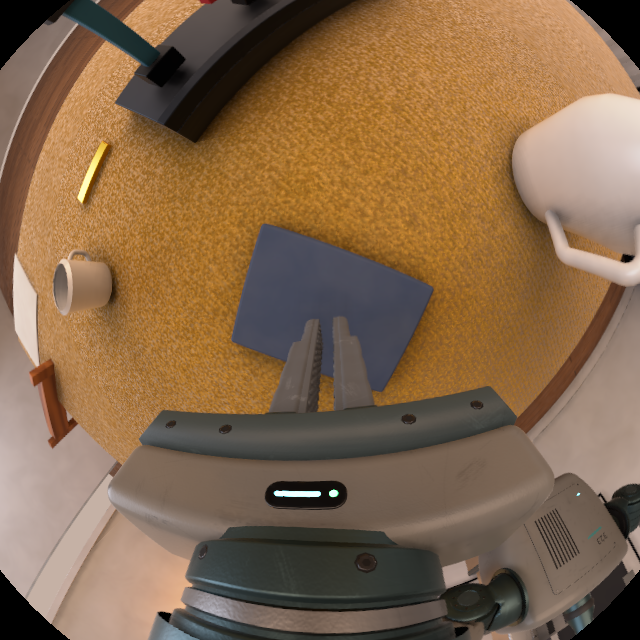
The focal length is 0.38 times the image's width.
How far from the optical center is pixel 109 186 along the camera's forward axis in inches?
8.62

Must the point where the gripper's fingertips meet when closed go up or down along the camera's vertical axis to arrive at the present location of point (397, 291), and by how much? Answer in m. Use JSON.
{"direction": "up", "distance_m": 0.037}

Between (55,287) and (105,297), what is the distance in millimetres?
89

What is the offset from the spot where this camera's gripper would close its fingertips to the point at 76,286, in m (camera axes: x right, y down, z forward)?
(-0.305, -0.050, -0.016)

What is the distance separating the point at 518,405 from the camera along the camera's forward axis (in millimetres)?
294

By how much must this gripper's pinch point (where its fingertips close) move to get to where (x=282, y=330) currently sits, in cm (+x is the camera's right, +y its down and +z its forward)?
(-4.4, 0.1, 3.7)

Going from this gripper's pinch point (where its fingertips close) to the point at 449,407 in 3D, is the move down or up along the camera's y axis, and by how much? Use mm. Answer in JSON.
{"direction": "down", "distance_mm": 18}

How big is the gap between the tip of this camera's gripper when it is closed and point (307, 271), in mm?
60

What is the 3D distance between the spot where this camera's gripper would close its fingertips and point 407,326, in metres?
0.086

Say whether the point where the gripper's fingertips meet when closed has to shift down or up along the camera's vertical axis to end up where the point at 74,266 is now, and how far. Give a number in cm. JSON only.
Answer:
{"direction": "up", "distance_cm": 7.6}

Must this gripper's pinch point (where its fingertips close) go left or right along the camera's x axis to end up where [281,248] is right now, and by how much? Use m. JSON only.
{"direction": "left", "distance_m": 0.042}

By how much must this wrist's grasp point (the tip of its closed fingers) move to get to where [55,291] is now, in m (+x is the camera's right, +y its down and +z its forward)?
(-0.375, -0.049, -0.013)

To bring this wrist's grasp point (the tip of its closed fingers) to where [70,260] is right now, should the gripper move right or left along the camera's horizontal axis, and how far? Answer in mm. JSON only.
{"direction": "left", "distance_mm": 327}

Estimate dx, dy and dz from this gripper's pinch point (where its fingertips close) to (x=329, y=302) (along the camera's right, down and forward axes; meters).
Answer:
(0.002, -0.026, 0.025)

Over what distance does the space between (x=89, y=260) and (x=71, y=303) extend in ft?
0.287

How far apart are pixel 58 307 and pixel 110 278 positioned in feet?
0.305

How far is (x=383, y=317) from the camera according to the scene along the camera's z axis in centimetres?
23.4

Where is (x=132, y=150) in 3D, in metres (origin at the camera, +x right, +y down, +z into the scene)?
(-0.253, -0.228, 0.203)

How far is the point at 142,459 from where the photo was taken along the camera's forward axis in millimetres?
54

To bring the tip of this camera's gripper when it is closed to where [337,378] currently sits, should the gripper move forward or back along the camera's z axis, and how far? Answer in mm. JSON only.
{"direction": "back", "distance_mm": 93}
